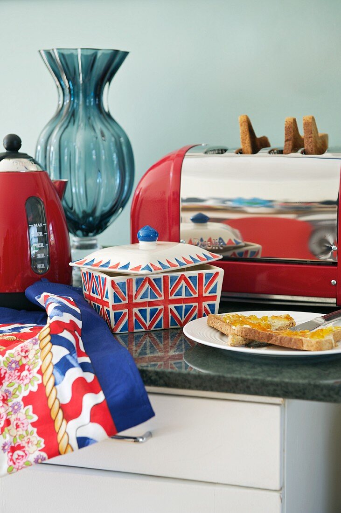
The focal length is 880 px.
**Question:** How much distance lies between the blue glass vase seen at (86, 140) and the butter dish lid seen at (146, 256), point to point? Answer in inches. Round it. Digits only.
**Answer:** 16

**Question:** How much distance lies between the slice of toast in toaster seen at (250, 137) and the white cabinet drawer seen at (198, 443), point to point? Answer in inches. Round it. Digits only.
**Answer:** 19

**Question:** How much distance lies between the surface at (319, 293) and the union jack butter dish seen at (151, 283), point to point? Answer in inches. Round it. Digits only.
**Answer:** 10

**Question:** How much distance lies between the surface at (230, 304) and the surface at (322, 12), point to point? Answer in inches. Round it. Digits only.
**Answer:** 21

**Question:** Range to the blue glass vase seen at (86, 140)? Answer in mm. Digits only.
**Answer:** 1440

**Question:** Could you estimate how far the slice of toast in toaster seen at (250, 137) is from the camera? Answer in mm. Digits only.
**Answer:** 1287

